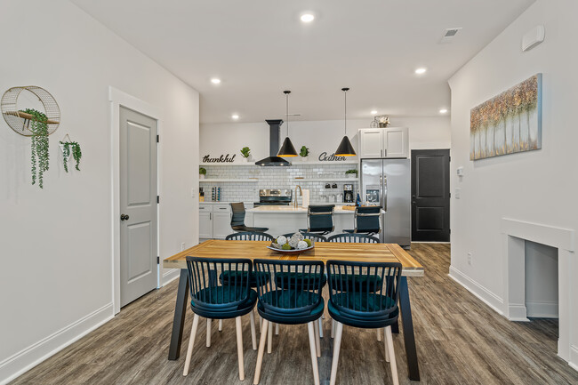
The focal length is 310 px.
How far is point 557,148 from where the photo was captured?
2432mm

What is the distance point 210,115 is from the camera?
6840 mm

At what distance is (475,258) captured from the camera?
3.74 metres

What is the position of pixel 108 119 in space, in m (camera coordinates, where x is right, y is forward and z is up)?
(-1.76, 3.06, 0.71)

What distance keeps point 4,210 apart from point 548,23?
4.26m

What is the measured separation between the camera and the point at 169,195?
422cm

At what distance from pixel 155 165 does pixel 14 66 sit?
6.00ft

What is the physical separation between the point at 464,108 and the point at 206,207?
214 inches

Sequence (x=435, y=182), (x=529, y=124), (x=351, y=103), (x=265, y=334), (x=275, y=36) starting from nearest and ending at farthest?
1. (x=265, y=334)
2. (x=529, y=124)
3. (x=275, y=36)
4. (x=351, y=103)
5. (x=435, y=182)

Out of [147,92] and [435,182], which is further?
[435,182]

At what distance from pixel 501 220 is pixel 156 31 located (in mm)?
3932

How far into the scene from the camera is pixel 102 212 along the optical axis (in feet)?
9.82

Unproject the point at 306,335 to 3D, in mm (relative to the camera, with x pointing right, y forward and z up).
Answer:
(148, 2697, -1226)

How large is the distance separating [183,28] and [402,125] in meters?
5.41

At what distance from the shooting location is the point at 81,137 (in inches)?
108

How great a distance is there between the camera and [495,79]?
3330 mm

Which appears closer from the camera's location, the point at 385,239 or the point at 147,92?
the point at 147,92

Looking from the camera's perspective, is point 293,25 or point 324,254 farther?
point 293,25

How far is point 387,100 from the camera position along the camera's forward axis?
18.7ft

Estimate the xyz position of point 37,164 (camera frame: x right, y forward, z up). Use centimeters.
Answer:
(-186, 233, 21)

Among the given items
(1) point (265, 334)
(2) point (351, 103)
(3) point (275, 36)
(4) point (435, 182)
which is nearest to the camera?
(1) point (265, 334)

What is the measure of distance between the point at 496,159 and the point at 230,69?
10.8ft

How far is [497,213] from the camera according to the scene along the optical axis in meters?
3.26
